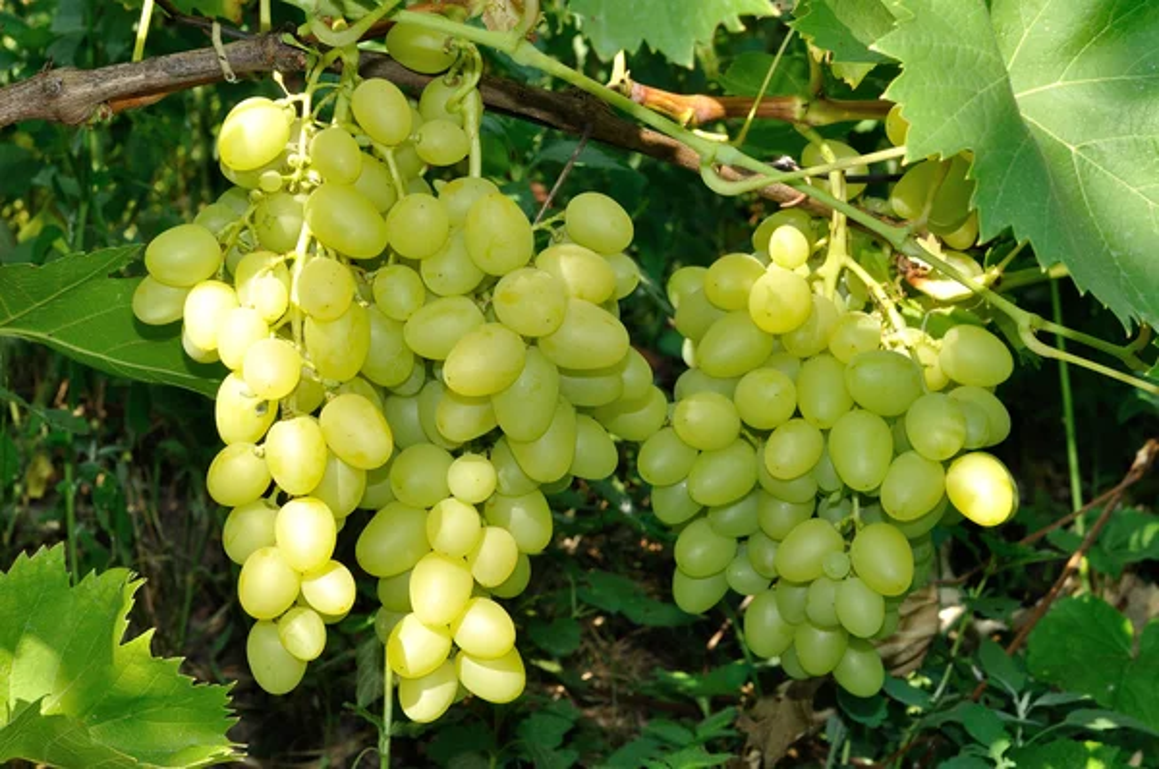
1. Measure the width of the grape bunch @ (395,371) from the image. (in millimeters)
133 millimeters
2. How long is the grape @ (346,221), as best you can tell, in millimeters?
30 millimeters
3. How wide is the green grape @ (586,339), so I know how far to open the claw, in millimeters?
22 millimeters
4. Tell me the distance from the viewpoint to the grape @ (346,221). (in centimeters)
65.3 centimeters
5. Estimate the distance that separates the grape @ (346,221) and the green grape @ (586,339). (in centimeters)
8.4 centimeters
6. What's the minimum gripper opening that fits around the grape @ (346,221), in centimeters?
2.0 centimeters
